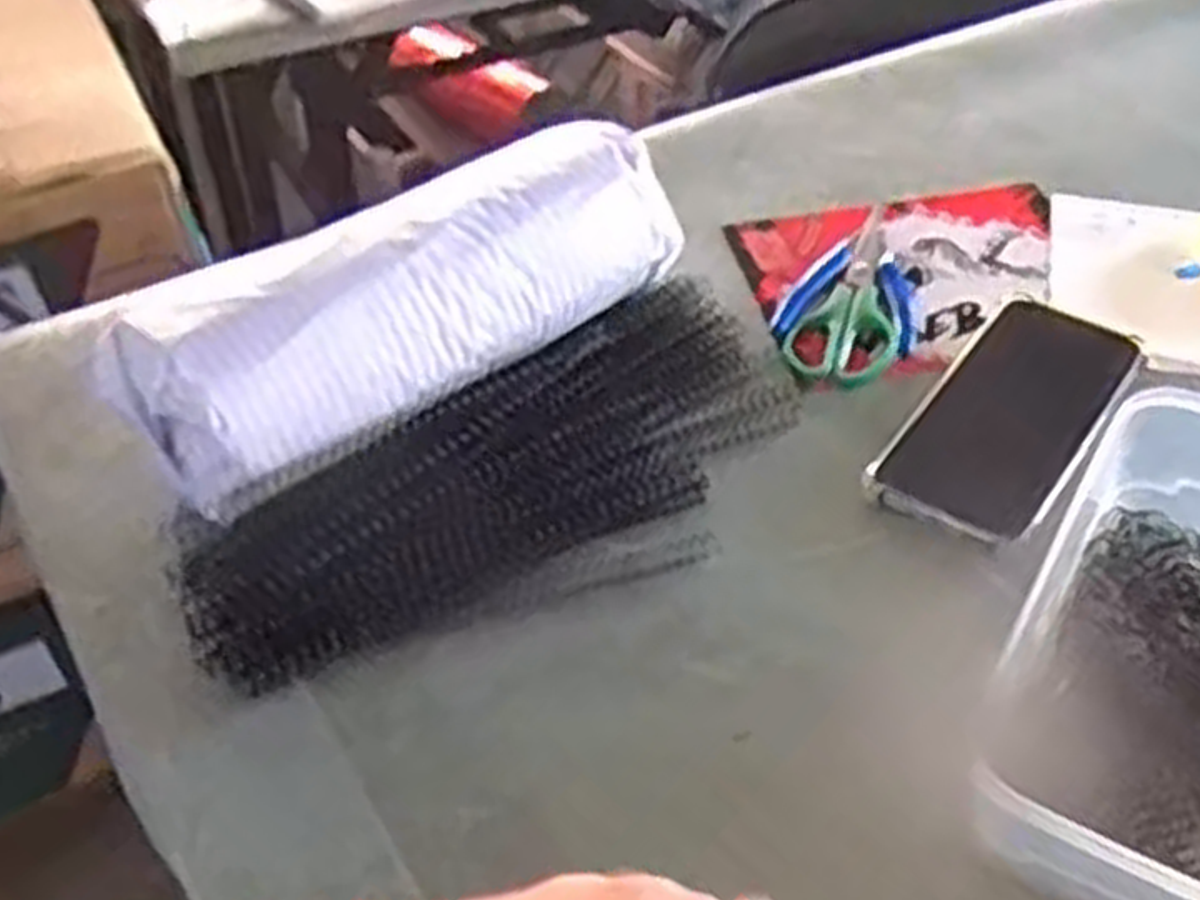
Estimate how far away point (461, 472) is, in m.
0.57
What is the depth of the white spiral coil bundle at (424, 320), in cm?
59.3
